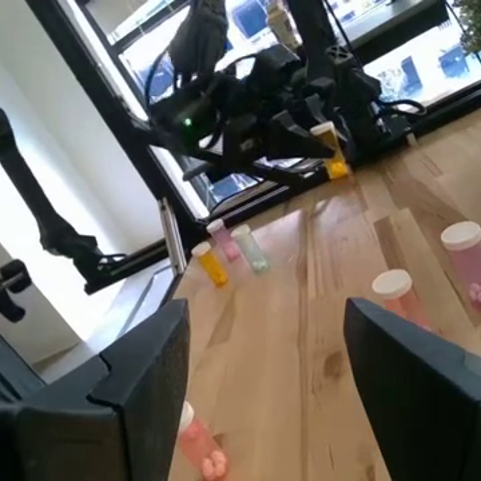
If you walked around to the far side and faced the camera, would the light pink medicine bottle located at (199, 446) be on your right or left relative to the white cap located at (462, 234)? Right
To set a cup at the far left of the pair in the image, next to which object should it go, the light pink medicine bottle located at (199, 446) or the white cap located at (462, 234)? The light pink medicine bottle
